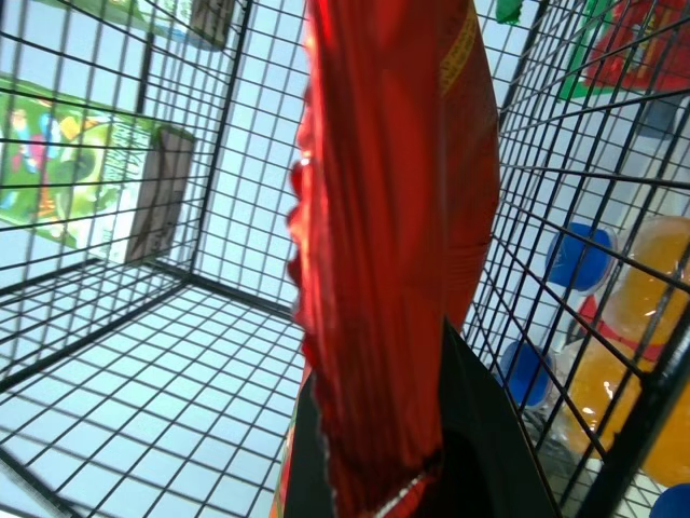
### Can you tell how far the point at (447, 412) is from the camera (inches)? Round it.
Along the camera's viewing axis, the point at (447, 412) is 3 inches out.

